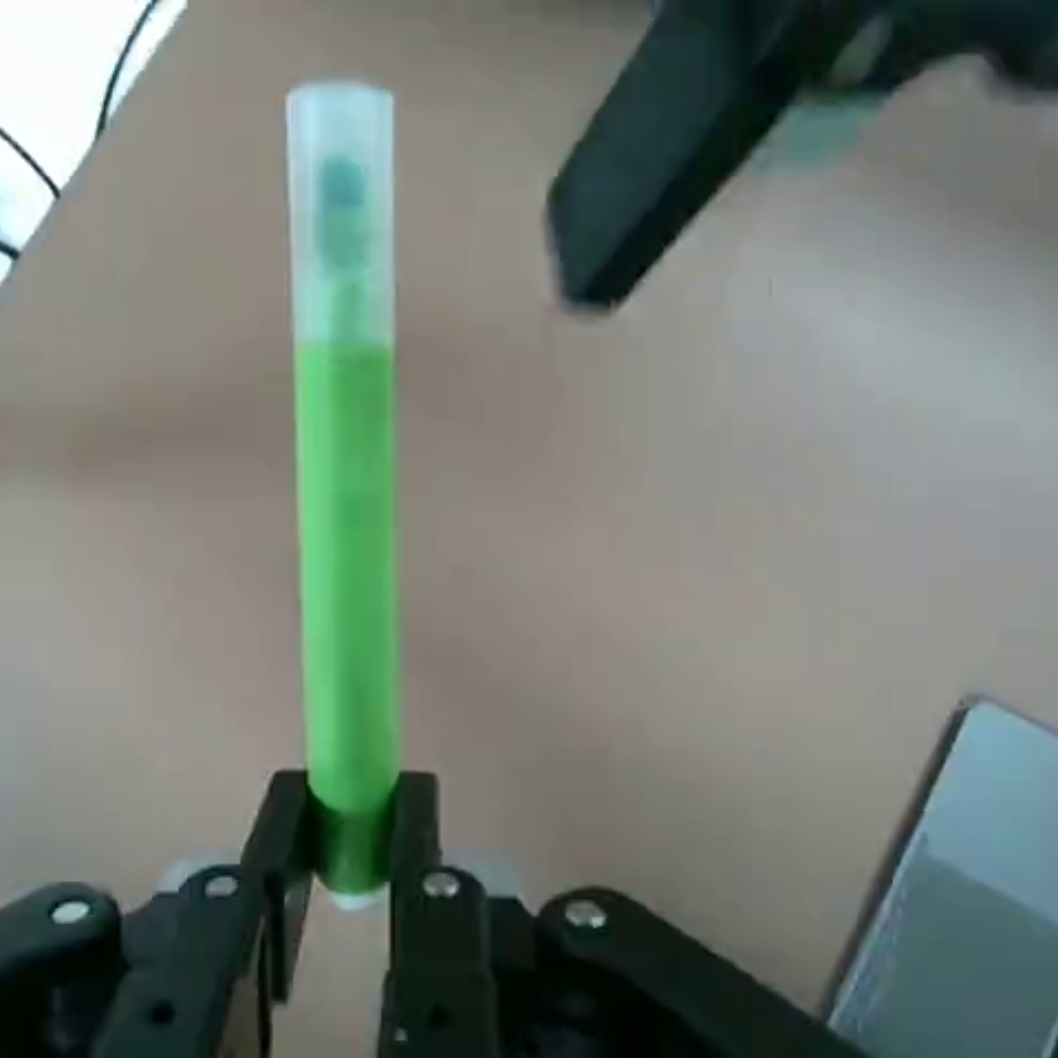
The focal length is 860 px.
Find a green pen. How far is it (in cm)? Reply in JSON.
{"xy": [338, 122], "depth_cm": 11.8}
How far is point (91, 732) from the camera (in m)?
0.477
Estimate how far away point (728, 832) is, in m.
0.438
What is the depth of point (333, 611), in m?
0.134
